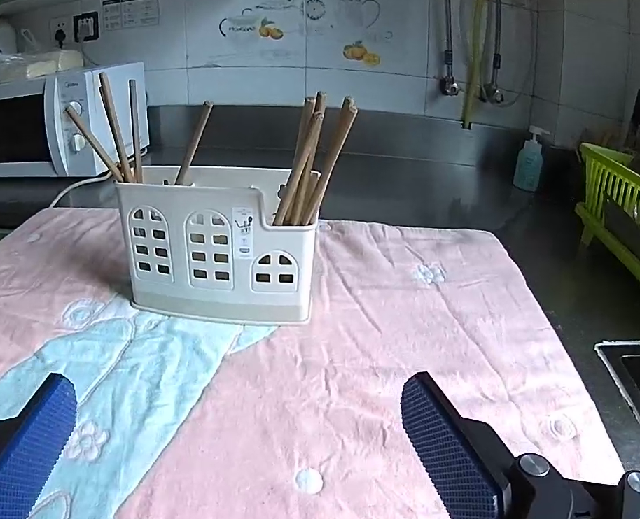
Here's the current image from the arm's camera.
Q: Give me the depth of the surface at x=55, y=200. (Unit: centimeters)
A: 70.5 cm
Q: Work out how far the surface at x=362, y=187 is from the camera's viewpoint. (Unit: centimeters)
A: 89.7 cm
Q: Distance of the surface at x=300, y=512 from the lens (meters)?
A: 0.250 m
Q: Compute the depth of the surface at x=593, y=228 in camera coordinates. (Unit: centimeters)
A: 68.7 cm
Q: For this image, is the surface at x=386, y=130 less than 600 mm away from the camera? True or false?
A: false
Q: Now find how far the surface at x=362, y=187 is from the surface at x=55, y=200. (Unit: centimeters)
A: 62.1 cm
